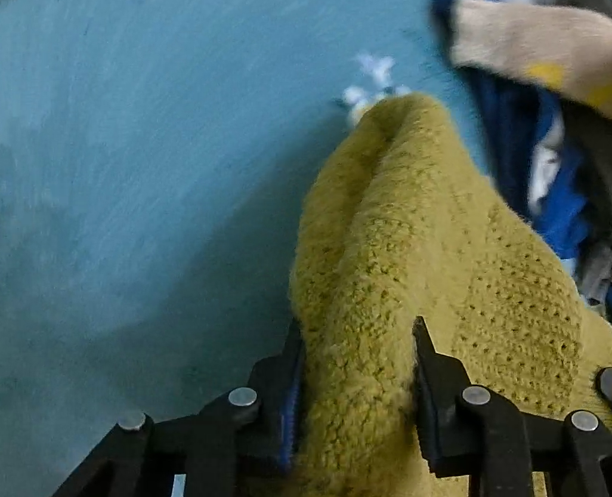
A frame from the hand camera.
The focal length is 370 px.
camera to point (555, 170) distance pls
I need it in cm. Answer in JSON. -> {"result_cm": 27.8}
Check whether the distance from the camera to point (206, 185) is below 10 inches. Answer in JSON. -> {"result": true}
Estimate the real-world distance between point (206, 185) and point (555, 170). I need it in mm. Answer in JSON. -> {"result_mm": 299}
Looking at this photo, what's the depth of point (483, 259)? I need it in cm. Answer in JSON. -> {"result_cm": 14.8}
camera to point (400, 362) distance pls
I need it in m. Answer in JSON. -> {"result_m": 0.091}
